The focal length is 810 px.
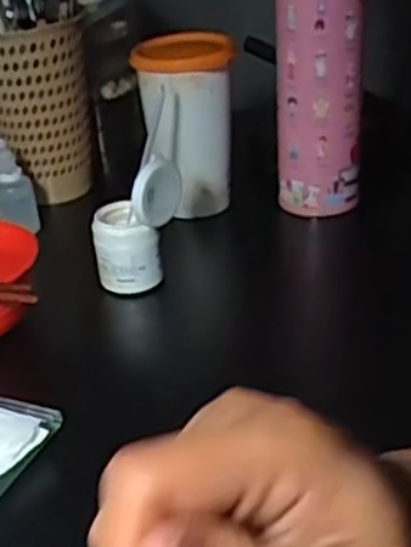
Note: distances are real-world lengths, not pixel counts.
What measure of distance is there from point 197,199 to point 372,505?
1.467 feet

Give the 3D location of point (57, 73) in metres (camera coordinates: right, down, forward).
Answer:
(-0.114, -0.152, 0.634)

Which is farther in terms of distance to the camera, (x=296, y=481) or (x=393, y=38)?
(x=393, y=38)

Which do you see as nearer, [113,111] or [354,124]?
[354,124]

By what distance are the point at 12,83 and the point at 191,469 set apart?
1.623 ft

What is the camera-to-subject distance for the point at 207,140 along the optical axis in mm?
615

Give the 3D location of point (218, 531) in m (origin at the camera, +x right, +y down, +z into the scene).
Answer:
(0.003, 0.064, 0.198)

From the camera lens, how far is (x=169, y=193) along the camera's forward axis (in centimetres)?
52.0

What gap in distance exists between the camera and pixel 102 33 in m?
0.701

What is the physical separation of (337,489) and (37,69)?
1.618 ft

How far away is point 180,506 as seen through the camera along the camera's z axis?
0.196 meters

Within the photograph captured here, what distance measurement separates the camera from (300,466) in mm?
206

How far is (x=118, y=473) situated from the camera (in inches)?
7.88

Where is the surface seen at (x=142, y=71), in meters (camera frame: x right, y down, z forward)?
(-0.045, -0.144, 0.597)

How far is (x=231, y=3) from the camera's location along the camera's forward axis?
1.053 metres

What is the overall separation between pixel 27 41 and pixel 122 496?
0.487 metres

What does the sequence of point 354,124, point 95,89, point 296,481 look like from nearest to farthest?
1. point 296,481
2. point 354,124
3. point 95,89

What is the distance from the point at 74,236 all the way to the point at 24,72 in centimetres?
13.8

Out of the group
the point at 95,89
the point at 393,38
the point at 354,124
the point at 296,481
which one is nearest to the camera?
the point at 296,481

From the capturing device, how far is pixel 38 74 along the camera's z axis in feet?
2.063

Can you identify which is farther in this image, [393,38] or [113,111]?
[393,38]

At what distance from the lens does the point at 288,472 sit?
20.4 cm

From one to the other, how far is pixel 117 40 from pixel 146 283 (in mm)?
272
